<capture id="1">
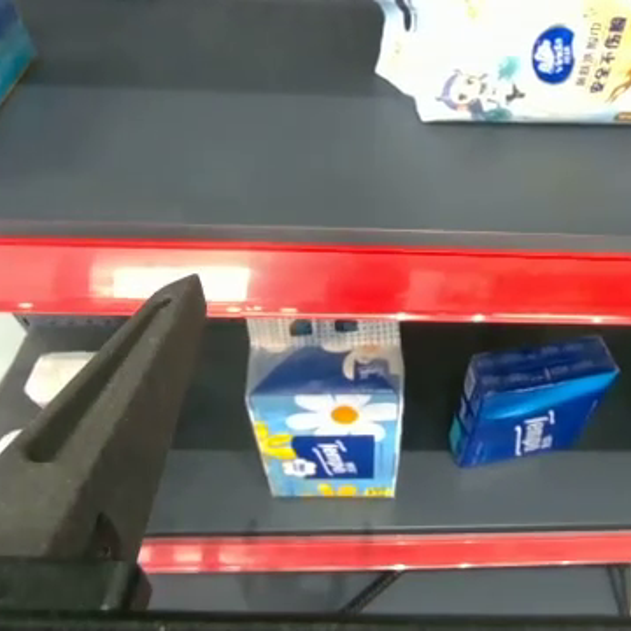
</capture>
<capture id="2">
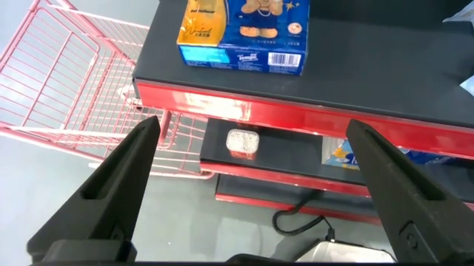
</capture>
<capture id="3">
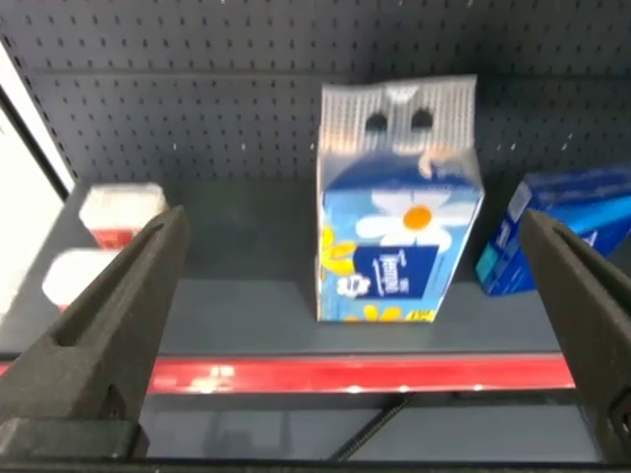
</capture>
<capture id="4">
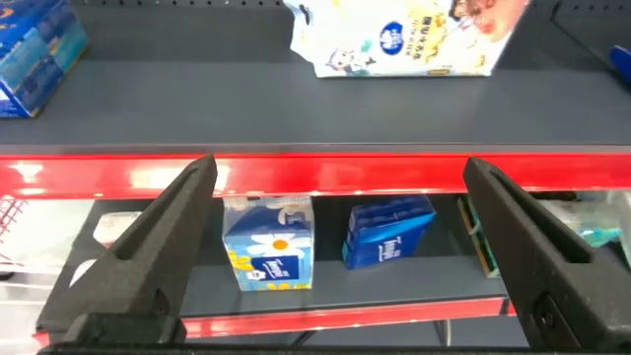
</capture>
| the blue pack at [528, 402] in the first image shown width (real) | 6.3 in. |
